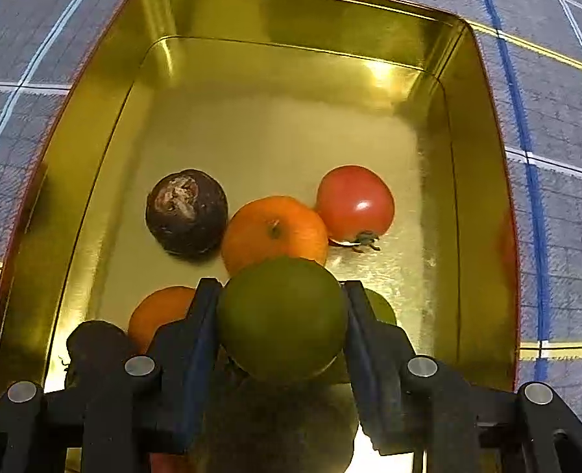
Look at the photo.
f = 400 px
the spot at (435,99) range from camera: 20.5cm
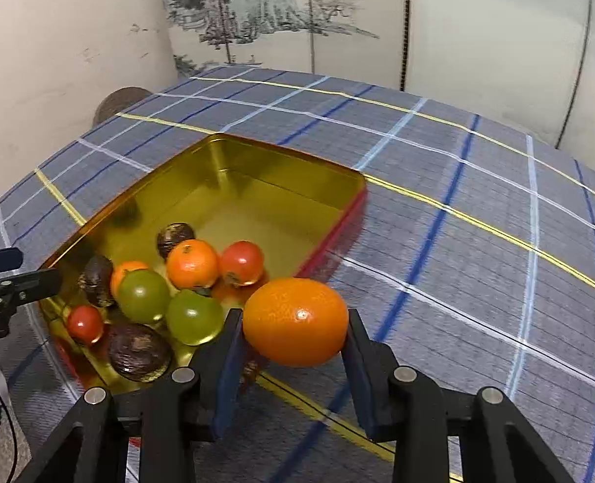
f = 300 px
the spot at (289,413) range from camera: 15.6cm
